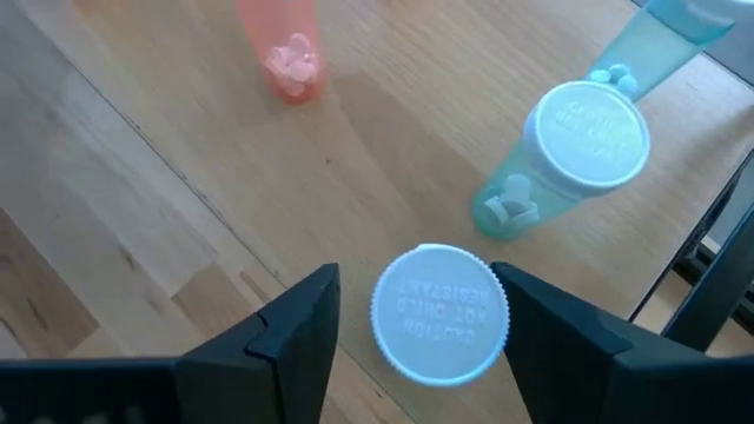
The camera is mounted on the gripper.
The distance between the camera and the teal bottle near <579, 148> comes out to 8.3 centimetres.
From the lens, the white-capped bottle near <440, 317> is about 7.2 centimetres away.
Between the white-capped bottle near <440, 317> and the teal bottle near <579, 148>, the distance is 4.8 centimetres.
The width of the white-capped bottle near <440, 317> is 2.7 centimetres.
